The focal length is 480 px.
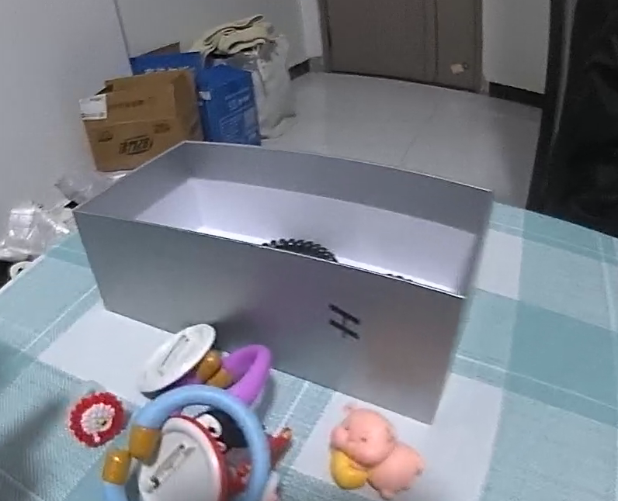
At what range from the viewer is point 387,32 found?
7.650 ft

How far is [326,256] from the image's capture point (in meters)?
0.27

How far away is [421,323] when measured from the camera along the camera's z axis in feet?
0.52

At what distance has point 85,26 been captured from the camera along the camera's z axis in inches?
44.38

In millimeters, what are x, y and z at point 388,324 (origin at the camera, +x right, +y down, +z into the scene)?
(28, 25, 166)

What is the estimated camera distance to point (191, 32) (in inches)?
62.01

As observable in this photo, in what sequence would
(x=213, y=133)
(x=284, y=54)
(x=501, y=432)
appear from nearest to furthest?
(x=501, y=432) → (x=213, y=133) → (x=284, y=54)

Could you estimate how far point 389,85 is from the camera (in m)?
2.31

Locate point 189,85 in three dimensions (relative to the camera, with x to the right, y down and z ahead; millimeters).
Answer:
(-288, -450, 1196)

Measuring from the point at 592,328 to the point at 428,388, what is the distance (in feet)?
0.42

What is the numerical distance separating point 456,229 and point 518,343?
0.209 feet

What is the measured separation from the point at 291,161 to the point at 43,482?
0.20 m

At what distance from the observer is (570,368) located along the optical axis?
20.6cm

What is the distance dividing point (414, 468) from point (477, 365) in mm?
73

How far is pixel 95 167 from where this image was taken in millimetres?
1173

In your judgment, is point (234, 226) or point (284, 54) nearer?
point (234, 226)

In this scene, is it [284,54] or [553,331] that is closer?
[553,331]

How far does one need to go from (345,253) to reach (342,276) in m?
0.11

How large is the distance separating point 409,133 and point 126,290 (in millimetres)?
1627

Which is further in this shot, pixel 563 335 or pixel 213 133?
pixel 213 133

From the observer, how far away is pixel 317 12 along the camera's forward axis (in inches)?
93.60

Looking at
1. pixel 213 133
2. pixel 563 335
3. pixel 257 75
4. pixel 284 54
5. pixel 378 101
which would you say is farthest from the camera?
pixel 378 101

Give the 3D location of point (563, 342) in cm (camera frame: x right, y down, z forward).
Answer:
(13.3, 3.8, 22.1)
